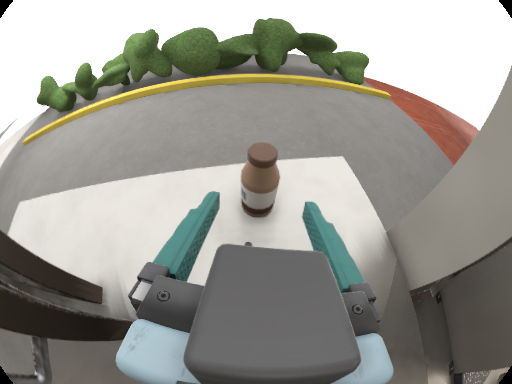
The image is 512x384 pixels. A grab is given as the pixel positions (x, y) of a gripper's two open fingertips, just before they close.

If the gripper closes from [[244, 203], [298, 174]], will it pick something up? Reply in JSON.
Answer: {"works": false, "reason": "slips"}

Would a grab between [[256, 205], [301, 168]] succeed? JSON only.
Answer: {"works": false, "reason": "slips"}

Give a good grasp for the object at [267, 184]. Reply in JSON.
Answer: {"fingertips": [[233, 185], [289, 164]]}

